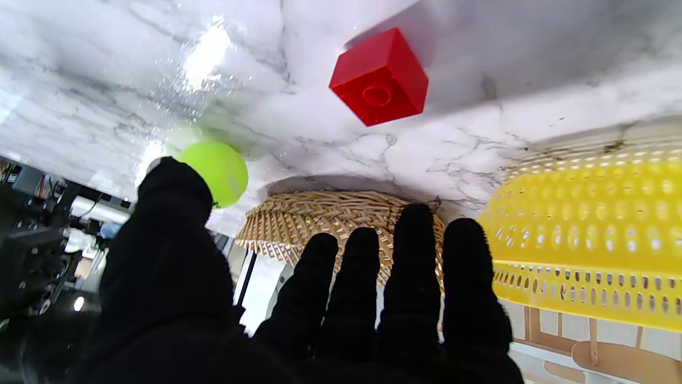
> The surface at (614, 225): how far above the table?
Around 47 mm.
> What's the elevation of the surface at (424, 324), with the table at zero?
Around 110 mm.
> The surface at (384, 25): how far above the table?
Around 0 mm.
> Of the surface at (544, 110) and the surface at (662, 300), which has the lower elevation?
The surface at (544, 110).
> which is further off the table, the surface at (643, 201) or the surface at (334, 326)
The surface at (334, 326).
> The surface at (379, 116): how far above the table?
Around 21 mm.
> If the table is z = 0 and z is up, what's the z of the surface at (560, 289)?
Around 52 mm.
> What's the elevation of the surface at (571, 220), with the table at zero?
Around 44 mm.
